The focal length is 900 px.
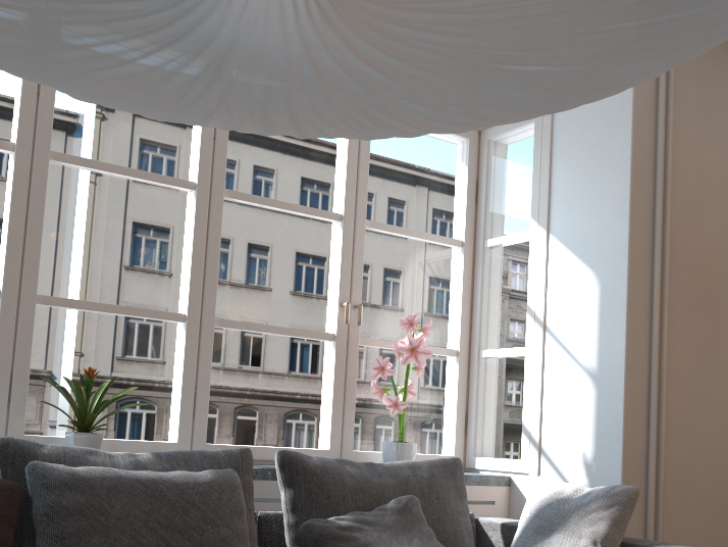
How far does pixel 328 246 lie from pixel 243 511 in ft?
169

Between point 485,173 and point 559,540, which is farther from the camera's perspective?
point 485,173

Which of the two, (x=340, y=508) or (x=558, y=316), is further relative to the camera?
(x=558, y=316)

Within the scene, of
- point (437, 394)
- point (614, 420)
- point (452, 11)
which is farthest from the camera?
point (437, 394)

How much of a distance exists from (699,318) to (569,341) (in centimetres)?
56

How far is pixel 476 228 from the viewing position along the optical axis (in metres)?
4.42

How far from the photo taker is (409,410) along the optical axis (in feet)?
172

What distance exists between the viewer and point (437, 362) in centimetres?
5306

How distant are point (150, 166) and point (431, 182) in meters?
16.7

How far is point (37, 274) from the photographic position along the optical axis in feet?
10.7

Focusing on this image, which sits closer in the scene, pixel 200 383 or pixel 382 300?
pixel 200 383

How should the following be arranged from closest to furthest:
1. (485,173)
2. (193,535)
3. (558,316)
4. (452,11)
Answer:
(452,11), (193,535), (558,316), (485,173)

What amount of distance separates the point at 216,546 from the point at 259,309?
2015 inches

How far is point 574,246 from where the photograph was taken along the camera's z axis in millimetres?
3855

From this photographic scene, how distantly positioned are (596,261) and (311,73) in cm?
262

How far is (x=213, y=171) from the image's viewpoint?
3689 millimetres

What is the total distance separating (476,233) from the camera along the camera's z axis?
4.41 m

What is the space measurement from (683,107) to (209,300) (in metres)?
2.15

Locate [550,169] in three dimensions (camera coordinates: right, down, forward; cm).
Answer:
(83, -46, 405)

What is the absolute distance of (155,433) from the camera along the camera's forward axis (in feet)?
169

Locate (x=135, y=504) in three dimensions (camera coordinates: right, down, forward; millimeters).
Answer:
(-655, 659, 2536)

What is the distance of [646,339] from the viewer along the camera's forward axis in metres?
3.60

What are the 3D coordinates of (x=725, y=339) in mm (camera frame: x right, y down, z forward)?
(1568, 286, 3885)
